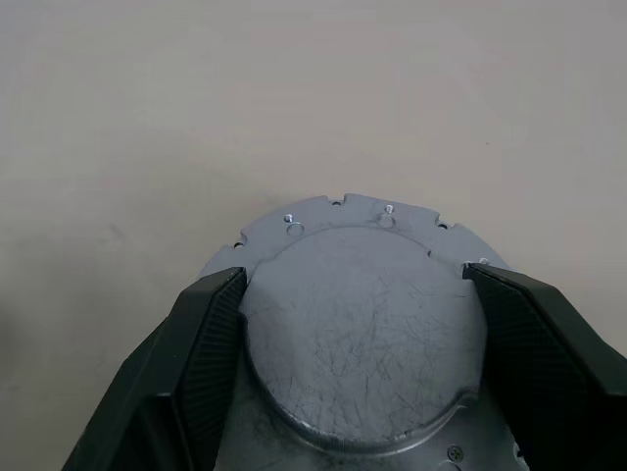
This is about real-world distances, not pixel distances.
Compute the norm of the vector from the point at (211, 309) to the point at (248, 289).

0.019 m

Looking at this photo, is the point at (241, 255) farther from the camera than the point at (306, 444)? Reply YES or NO.

YES

How far away from the viewer does the point at (236, 408) sit?

0.079 m

depth of the point at (211, 309)

0.073 m

